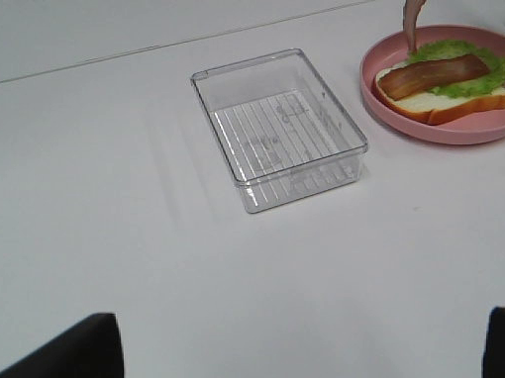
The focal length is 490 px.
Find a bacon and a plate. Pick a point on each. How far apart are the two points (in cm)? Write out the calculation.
Bacon: pixel (415, 78), depth ≈ 55.4 cm
Plate: pixel (478, 128), depth ≈ 53.9 cm
Difference in the image plane ≈ 8.8 cm
Depth difference = 55.4 − 53.9 = 1.5 cm
Total distance = √(difference in the image plane² + depth difference²) = √(8.8² + 1.5²) = 8.9 cm
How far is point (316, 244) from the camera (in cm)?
45.0
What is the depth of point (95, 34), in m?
0.71
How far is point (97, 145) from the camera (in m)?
0.55
